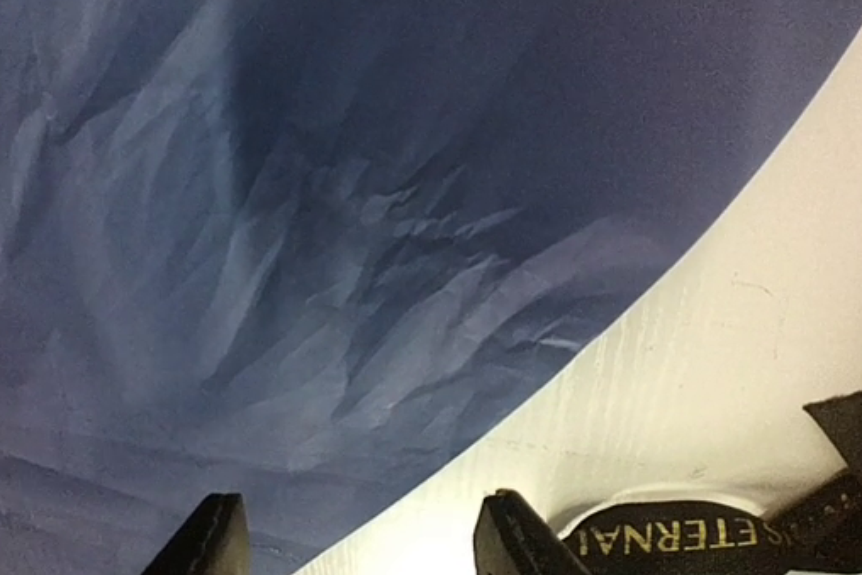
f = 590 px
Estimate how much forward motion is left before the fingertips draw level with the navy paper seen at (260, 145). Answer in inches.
Approximately 2.5 inches.
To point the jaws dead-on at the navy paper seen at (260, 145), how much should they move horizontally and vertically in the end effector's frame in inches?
Left: 1.0 inches, then up: 1.8 inches.
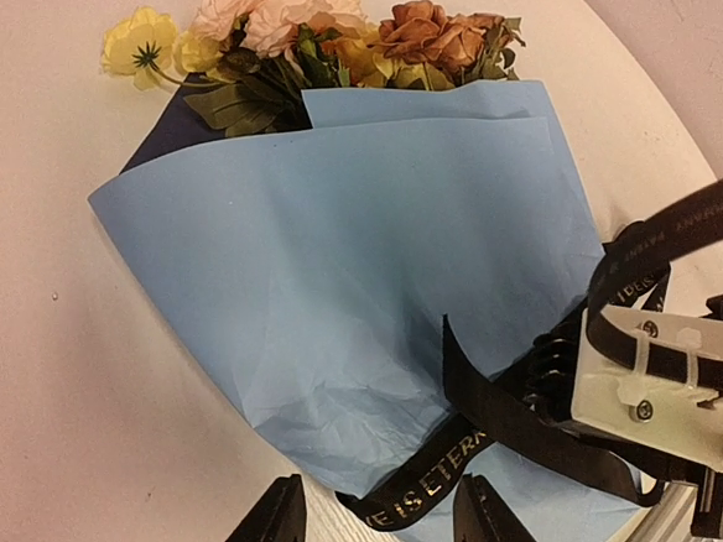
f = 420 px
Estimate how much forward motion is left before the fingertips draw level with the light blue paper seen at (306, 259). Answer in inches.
Approximately 4.1 inches.
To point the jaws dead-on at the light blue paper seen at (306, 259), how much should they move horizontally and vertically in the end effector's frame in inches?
Left: 1.4 inches, then up: 0.7 inches.
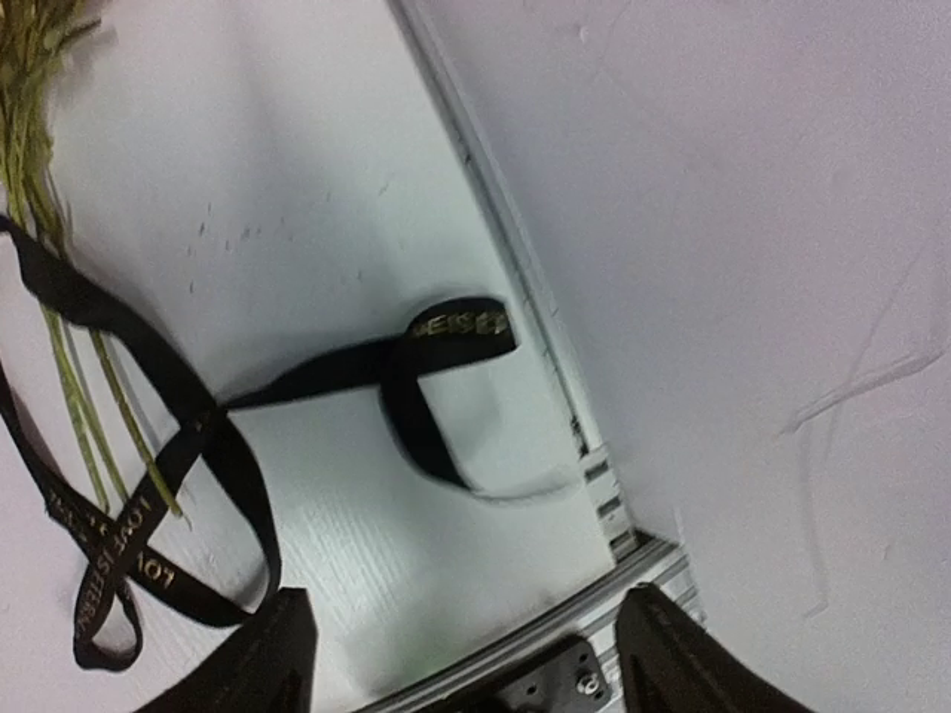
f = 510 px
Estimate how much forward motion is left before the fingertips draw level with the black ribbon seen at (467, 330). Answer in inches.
Approximately 8.2 inches.
